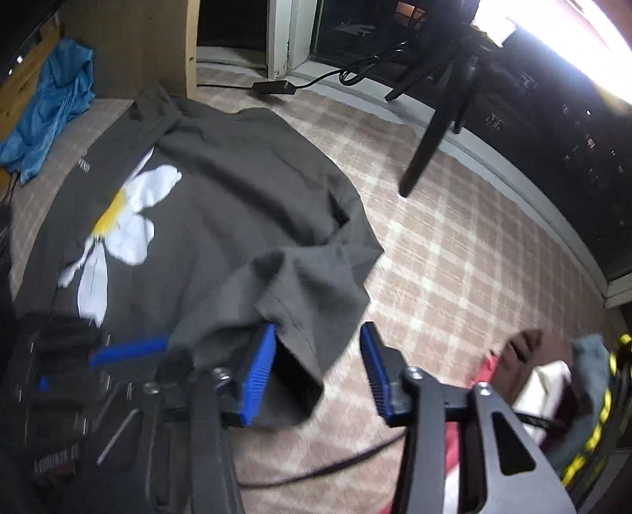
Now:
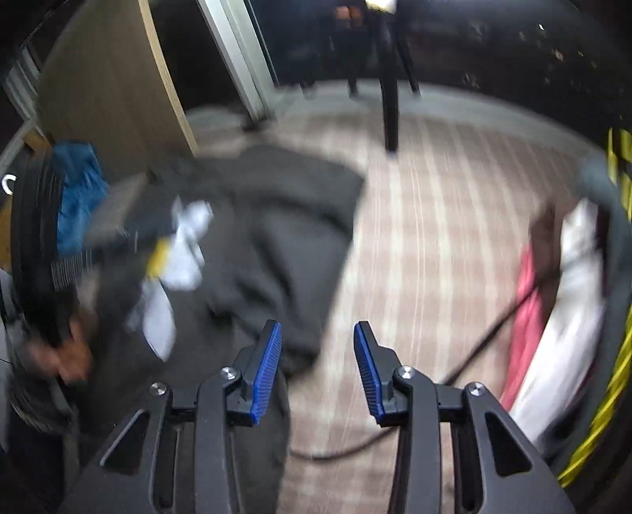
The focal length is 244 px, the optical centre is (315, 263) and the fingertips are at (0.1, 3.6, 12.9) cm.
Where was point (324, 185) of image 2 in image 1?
[317, 192]
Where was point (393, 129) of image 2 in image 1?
[421, 162]
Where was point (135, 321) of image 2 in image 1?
[69, 278]
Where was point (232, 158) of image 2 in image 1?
[226, 113]
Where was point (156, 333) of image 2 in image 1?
[88, 304]
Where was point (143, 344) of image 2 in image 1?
[74, 310]
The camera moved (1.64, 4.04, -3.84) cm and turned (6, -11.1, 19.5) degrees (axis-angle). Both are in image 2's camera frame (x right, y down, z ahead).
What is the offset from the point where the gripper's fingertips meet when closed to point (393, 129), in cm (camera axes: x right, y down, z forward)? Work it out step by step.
In image 1: (421, 162)
Lens distortion: too large to triangulate
Estimated depth ≈ 24.1 cm
Right of the camera ≈ 8.9 cm
Down from the camera ≈ -15.4 cm
From the fingertips = (right, down, depth) - fingertips = (8.9, -15.4, 24.1) - (0.1, 3.6, 12.9) = (8.8, -19.0, 11.2) cm
Between the fingers? no
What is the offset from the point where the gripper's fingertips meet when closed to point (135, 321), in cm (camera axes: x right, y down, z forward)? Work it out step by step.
In image 1: (69, 278)
Lens distortion: too large to triangulate
Estimated depth ≈ 21.8 cm
Right of the camera ≈ -20.8 cm
Down from the camera ≈ 6.7 cm
From the fingertips = (right, down, depth) - fingertips = (-20.8, 6.7, 21.8) - (0.1, 3.6, 12.9) = (-20.9, 3.1, 8.9) cm
Between the fingers? no
